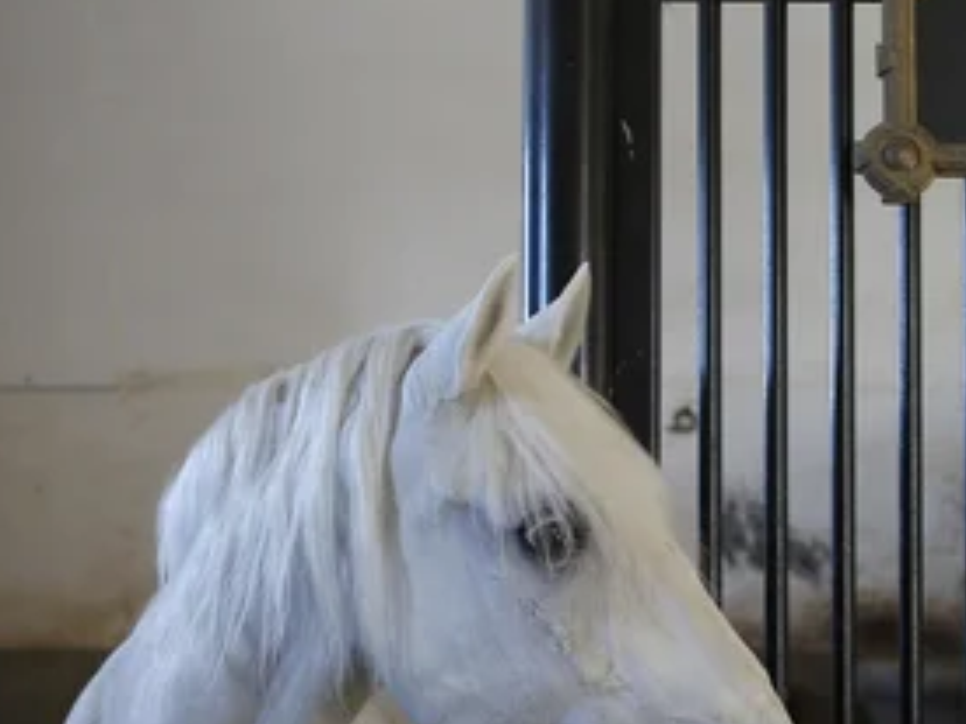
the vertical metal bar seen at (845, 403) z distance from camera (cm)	235
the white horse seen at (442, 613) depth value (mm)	2105
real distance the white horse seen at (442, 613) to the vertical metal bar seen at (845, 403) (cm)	53
